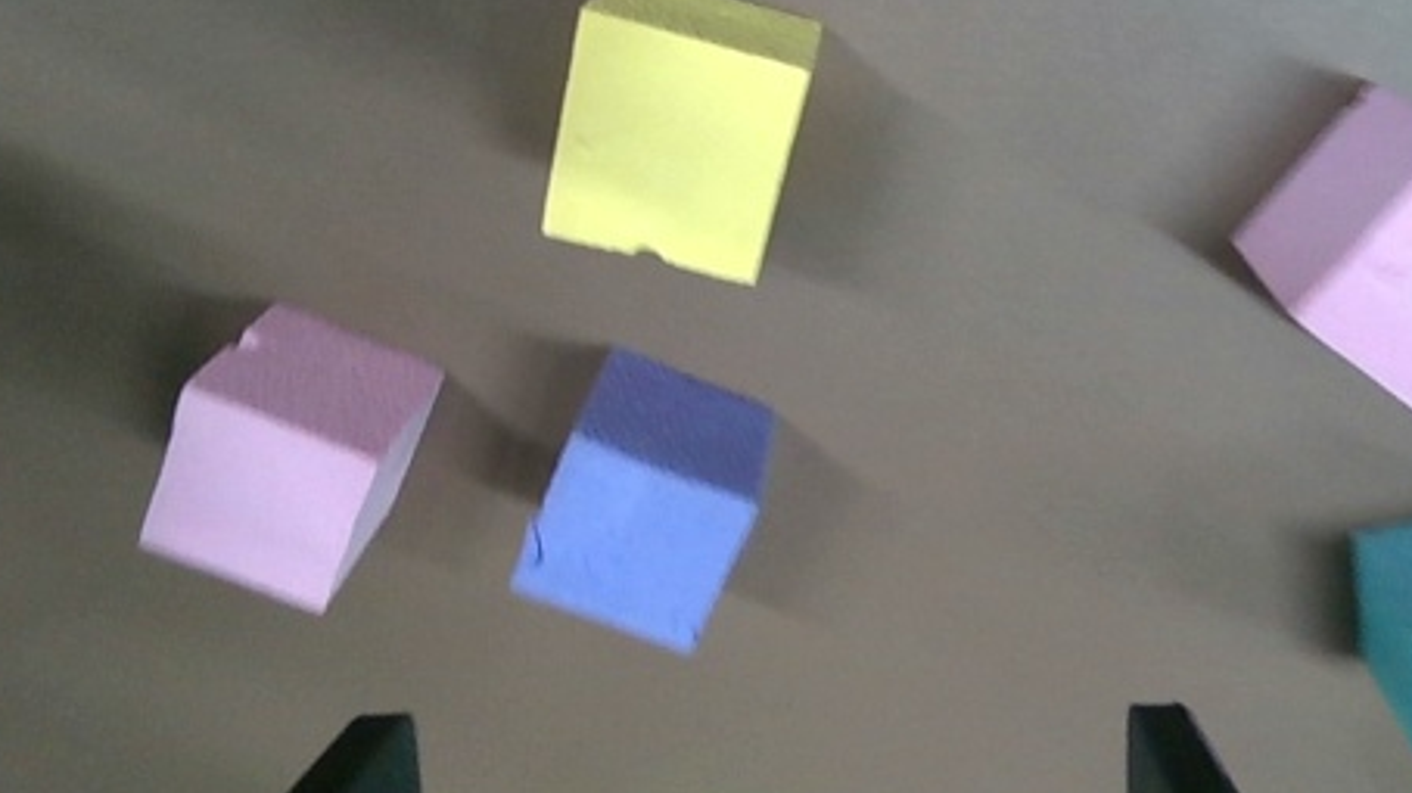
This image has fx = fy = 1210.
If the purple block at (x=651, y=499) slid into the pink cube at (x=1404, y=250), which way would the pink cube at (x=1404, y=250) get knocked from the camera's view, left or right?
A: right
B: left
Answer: A
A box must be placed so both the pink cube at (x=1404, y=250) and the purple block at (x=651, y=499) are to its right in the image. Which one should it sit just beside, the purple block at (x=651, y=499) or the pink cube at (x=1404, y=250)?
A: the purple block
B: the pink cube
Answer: A
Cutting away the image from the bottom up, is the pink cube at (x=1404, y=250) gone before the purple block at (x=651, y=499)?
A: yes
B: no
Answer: B
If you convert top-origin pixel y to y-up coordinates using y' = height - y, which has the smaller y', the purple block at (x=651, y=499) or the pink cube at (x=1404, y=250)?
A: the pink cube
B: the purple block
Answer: B
